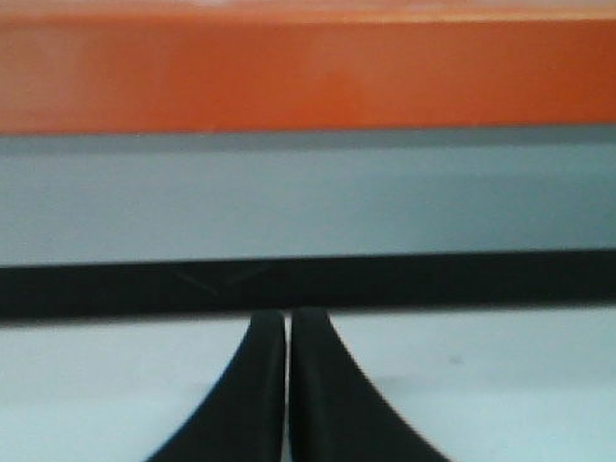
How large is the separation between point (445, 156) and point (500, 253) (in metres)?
0.035

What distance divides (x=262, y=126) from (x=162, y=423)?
3.08 inches

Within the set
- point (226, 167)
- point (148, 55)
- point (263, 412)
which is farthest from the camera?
point (226, 167)

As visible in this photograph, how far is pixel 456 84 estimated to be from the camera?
4.93 inches

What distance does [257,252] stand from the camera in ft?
0.561

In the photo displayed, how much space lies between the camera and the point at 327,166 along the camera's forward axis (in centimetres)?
15.9

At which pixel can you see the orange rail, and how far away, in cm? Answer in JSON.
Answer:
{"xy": [303, 61], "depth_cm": 12.1}

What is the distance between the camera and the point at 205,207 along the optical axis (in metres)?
0.164

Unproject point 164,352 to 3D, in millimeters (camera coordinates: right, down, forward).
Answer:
(-38, 32, 170)

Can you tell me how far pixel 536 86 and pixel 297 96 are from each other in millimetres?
47

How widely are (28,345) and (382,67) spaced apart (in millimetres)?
119

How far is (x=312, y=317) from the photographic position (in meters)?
0.113

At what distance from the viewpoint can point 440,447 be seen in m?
0.147

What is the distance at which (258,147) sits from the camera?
0.156 metres

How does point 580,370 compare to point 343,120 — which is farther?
point 580,370

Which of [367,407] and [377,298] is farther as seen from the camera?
[377,298]

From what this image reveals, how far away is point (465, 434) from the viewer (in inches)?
5.95

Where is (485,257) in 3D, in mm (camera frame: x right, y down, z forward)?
(49, 7, 177)
